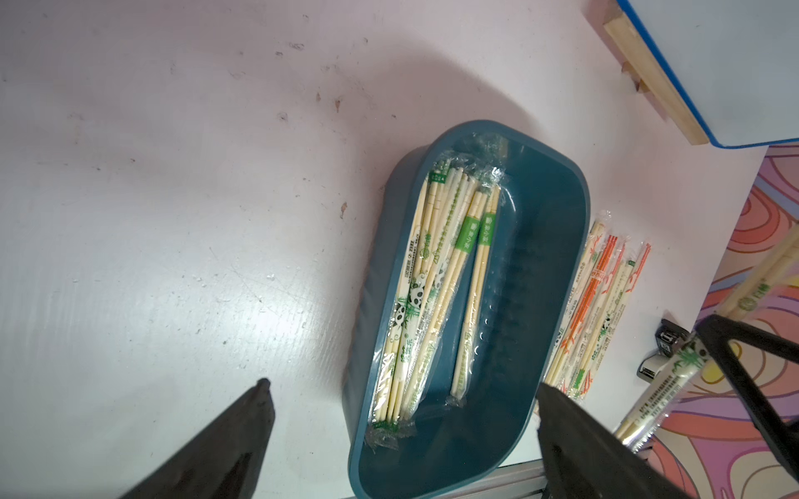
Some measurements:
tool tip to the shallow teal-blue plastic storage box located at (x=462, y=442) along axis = 86 millimetres
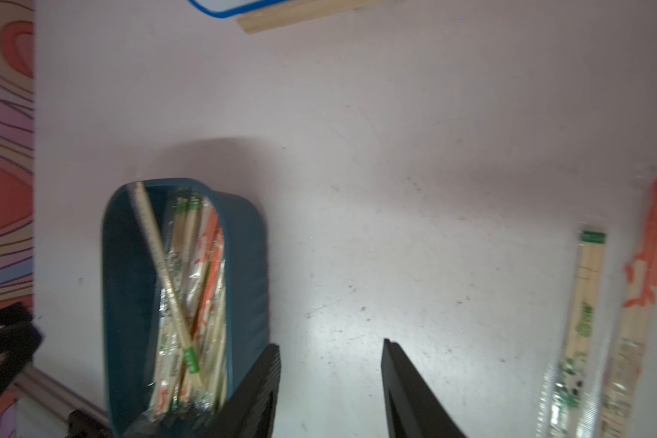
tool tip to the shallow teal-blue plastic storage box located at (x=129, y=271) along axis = 151 millimetres
